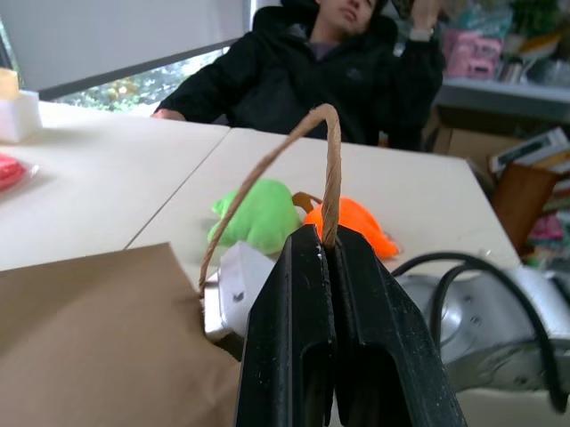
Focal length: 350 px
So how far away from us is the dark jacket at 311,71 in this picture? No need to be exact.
890 mm
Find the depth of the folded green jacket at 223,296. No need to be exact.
Not in this picture
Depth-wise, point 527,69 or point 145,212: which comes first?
Point 145,212
